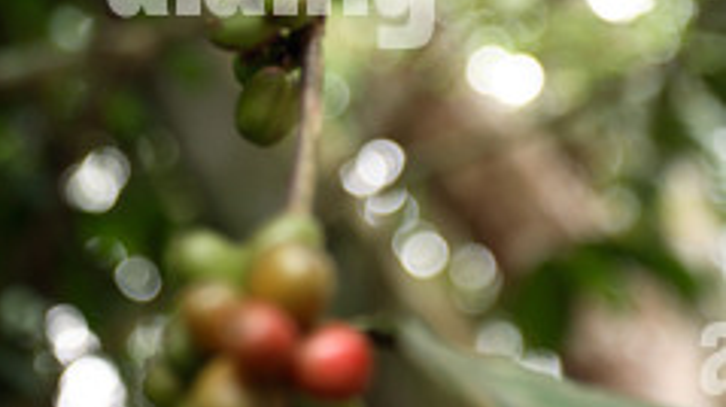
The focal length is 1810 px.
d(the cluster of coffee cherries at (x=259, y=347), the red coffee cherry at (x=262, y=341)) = 1 millimetre
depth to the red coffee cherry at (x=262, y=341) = 254 millimetres
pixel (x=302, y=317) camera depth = 261 millimetres
